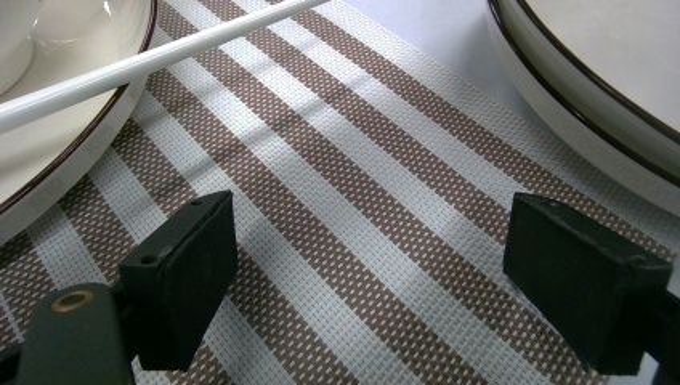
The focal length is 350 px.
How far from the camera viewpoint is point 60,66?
128mm

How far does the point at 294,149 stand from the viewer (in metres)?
0.120

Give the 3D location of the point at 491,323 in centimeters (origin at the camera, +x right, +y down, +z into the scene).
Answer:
(4.1, 3.5, 9.3)

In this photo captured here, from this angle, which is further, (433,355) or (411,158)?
(411,158)

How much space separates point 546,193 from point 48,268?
15.3 centimetres

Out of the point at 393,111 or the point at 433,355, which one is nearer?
the point at 433,355

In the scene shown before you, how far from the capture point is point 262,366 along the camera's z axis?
0.287ft

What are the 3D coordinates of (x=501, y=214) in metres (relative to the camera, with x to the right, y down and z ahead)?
(0.050, 0.007, 0.109)

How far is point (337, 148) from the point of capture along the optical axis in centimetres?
12.0

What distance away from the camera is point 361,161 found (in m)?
0.118

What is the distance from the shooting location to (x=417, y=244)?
0.340 feet

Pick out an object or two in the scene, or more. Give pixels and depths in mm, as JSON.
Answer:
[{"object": "chopstick", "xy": [161, 55], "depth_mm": 90}, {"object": "large plate", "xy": [592, 89], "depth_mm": 83}]

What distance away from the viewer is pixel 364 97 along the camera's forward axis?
0.132 metres

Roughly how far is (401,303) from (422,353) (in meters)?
0.013

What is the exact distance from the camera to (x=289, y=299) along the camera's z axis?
0.314ft

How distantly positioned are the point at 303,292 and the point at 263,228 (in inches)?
0.91

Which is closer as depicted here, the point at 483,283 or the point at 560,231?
the point at 560,231

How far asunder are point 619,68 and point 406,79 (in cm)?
8.1
